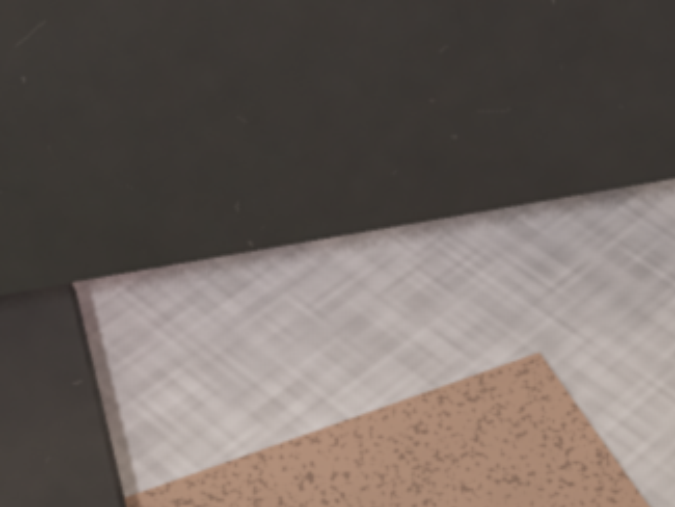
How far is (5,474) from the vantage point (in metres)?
0.54

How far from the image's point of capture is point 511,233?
62.2 centimetres

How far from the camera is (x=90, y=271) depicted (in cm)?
49.7

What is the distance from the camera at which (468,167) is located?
50.4 centimetres

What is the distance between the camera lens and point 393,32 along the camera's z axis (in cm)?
46.8

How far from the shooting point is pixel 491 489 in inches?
21.69

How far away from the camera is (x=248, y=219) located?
49.8 cm
